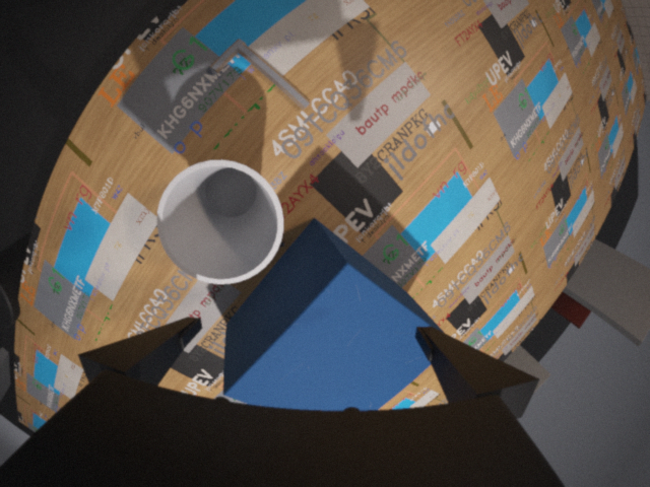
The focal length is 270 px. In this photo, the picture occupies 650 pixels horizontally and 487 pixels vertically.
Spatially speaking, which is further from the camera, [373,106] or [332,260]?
[373,106]

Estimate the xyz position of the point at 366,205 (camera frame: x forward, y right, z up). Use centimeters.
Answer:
(25.1, 3.8, 3.6)

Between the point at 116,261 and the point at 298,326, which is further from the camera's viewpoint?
the point at 116,261

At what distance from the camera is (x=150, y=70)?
0.514 feet

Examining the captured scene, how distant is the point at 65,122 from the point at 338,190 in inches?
54.98

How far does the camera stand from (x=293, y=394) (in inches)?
7.68

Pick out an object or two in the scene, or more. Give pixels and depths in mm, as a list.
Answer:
- box (323, 332): 176 mm
- hex key (262, 68): 176 mm
- cup (219, 221): 206 mm

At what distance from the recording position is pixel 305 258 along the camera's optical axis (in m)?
0.208

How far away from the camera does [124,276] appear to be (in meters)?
0.214

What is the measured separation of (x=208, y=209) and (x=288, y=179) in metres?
0.071

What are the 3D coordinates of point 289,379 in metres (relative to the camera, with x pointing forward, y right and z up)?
(0.187, -0.026, -0.103)

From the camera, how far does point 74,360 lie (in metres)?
0.228

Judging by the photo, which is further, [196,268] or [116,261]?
[116,261]

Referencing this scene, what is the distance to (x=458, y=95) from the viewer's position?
229mm

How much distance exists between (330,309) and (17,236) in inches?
72.61

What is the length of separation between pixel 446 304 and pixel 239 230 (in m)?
0.282

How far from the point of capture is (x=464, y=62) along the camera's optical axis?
0.216 meters

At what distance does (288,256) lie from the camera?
235 mm
